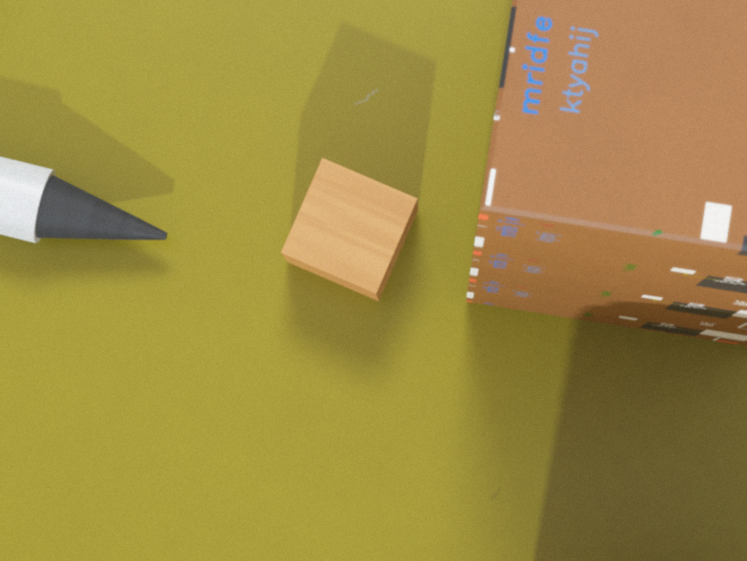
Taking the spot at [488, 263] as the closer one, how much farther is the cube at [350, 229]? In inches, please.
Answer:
3.4
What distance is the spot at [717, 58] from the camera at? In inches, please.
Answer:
15.1
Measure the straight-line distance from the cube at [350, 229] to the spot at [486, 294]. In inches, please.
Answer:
1.4
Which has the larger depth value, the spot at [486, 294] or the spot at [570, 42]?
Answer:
spot at [486, 294]
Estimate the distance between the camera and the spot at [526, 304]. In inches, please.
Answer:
22.1
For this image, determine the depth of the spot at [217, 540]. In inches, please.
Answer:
22.8
